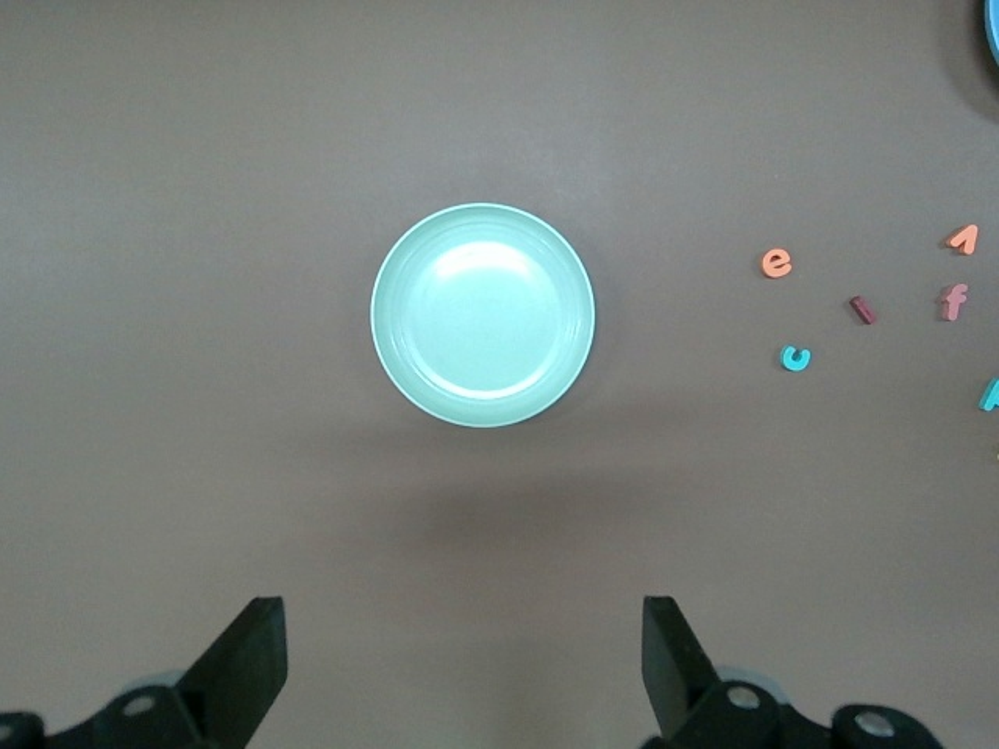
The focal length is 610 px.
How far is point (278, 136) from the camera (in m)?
0.536
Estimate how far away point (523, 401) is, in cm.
55.3
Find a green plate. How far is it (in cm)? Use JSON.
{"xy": [484, 315], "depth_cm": 55.1}
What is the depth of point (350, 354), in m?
0.565
